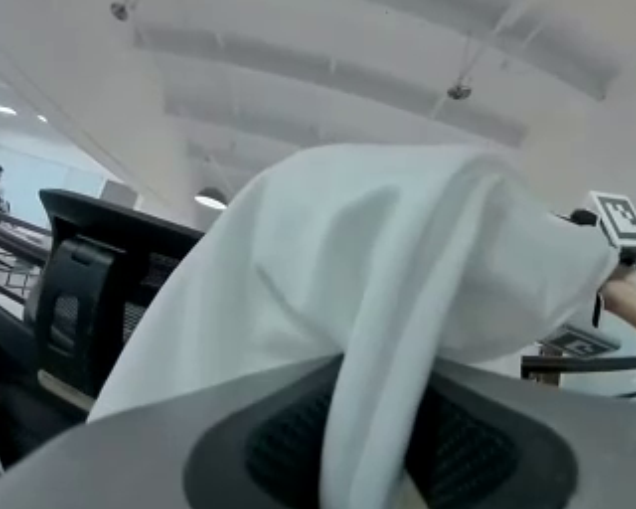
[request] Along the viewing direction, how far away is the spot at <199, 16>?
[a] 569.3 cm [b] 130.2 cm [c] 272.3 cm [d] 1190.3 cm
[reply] [c]
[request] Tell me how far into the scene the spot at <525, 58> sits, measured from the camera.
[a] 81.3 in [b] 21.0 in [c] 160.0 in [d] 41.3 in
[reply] [a]
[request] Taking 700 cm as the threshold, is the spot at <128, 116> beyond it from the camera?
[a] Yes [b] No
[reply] [b]
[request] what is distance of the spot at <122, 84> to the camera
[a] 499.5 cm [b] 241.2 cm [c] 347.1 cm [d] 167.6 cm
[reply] [c]
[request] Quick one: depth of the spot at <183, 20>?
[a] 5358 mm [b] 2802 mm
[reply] [b]
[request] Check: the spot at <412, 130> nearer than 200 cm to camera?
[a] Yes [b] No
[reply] [b]
